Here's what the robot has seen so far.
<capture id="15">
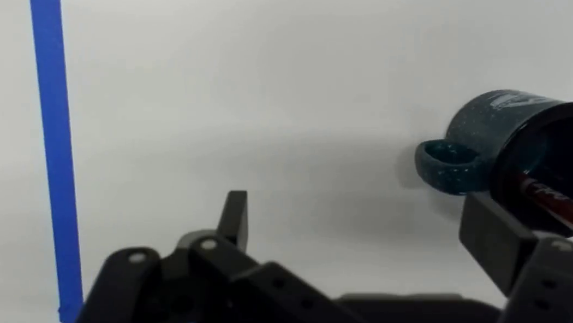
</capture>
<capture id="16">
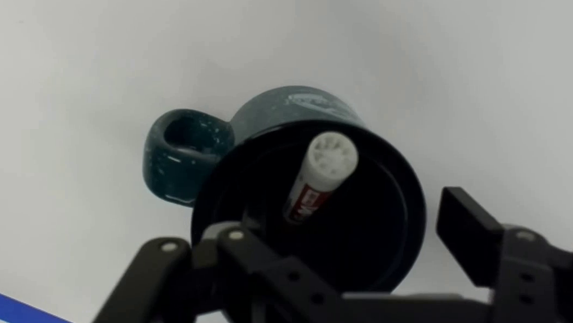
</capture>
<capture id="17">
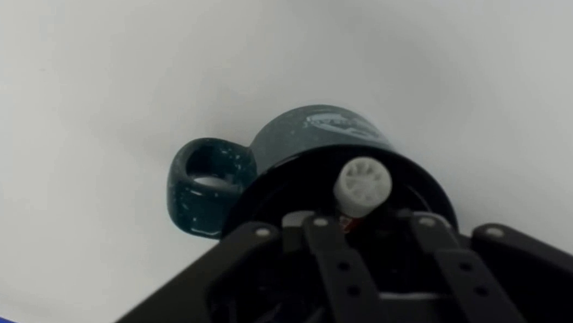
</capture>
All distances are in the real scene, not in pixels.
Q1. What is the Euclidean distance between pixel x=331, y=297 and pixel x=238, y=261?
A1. Approx. 1 in

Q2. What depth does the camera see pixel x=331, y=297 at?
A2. Approx. 3 in

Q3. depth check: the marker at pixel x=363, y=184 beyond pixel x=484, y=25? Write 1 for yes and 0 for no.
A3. 0

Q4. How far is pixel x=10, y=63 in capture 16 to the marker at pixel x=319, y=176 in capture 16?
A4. Approx. 8 in

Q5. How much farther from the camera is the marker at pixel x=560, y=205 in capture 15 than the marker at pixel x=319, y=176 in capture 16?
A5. 6 in

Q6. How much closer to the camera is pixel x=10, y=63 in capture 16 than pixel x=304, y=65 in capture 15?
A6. 5 in

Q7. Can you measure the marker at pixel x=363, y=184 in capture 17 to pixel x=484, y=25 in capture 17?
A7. Approx. 6 in

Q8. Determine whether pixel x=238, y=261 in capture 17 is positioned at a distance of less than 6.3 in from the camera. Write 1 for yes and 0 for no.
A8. 1

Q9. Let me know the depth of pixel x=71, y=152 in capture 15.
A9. Approx. 14 in

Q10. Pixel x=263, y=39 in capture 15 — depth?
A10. Approx. 13 in

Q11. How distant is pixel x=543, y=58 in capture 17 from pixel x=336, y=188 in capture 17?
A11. Approx. 7 in

